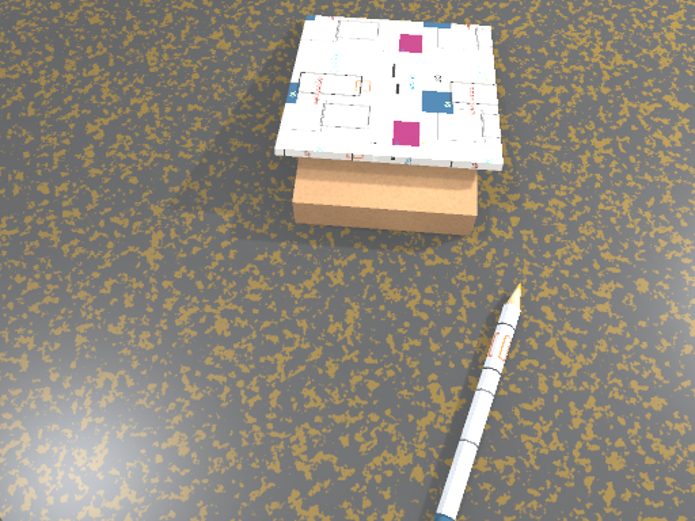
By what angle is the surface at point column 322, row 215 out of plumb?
0 deg.
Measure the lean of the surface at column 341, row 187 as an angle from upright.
90 deg.
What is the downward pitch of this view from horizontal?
63 deg.
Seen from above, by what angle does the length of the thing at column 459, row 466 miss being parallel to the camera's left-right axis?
68 deg.
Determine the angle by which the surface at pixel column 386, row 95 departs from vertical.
76 deg.
